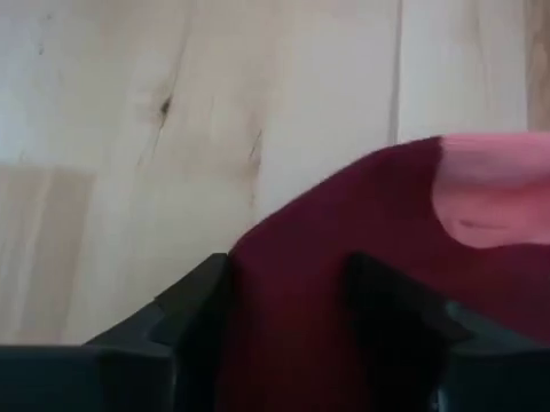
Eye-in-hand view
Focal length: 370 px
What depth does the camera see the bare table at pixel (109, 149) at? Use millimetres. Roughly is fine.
110 millimetres
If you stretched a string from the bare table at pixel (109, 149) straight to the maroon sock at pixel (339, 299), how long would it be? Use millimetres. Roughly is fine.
82 millimetres
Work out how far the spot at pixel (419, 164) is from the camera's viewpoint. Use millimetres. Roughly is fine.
114 millimetres
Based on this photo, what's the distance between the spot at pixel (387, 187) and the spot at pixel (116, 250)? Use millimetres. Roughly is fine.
82 millimetres
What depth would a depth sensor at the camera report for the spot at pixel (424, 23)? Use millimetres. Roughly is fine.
128 millimetres
